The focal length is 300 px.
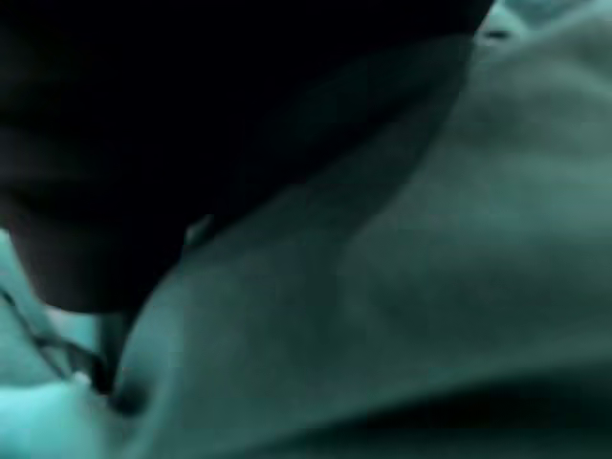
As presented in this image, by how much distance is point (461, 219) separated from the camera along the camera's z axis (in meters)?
0.061

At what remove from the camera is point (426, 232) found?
2.46 inches

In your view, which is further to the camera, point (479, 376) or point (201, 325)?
point (201, 325)

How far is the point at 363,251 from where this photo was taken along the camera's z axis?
67 mm

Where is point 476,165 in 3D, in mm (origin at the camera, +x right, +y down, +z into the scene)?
(42, -18, 68)

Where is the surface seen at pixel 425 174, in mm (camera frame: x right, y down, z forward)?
(32, -17, 73)

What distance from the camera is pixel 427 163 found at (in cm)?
7.4

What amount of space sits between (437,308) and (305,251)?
3.0 centimetres

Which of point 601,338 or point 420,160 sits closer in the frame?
point 601,338

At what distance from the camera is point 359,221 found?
0.234 ft

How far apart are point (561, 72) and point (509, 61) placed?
0.038ft

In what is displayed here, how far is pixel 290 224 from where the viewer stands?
0.252ft

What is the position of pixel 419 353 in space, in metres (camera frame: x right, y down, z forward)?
(0.022, 0.019, 0.053)

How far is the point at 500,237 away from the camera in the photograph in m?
0.056

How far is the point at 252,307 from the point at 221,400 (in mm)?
19

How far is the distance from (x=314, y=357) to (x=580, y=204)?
2.21 inches

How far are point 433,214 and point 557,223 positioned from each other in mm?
20

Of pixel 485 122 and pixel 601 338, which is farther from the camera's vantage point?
pixel 485 122

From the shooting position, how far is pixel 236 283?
0.241ft

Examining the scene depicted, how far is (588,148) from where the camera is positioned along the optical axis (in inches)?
2.39

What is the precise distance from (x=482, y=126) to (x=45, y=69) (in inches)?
4.08
